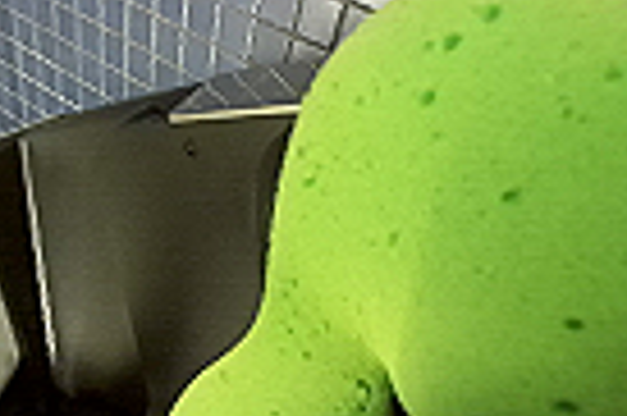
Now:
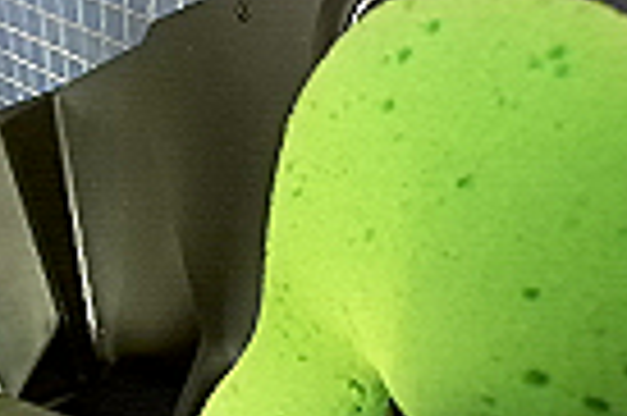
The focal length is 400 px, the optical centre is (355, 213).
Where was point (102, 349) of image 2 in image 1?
[61, 383]
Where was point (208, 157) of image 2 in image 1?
[158, 254]
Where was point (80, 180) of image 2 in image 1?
[44, 221]
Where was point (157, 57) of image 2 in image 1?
[114, 158]
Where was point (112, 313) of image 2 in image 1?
[72, 348]
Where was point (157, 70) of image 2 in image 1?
[113, 169]
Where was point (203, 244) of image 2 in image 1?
[153, 324]
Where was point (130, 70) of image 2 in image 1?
[94, 133]
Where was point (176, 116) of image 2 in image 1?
[130, 212]
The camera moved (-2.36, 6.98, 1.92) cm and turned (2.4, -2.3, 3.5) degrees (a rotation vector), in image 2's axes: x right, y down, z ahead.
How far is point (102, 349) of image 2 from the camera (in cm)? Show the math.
In image 1: (61, 383)
Lens distortion: small
With the camera's turn undone = (61, 383) rotated by (-2.4, 2.3, -3.5) degrees = (91, 415)
Shift in y = 415 − 349 = 66 px
Pixels from centre = 415 − 213 = 202 px
Depth = (focal length × move down − pixels from centre × move ahead) / shift = (400 × 6.98 − 202 × 1.92) / 66 = (2792 − 387.84) / 66 = 2404.16 / 66 = 36.4 cm
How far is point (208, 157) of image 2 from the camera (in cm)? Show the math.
In image 1: (158, 254)
Lens distortion: small
With the camera's turn undone = (158, 254) rotated by (-2.4, 2.3, -3.5) degrees = (180, 281)
Shift in y = 281 − 157 = 124 px
Pixels from centre = 281 − 213 = 68 px
Depth = (focal length × move down − pixels from centre × move ahead) / shift = (400 × 6.98 − 68 × 1.92) / 124 = (2792 − 130.56) / 124 = 2661.44 / 124 = 21.5 cm
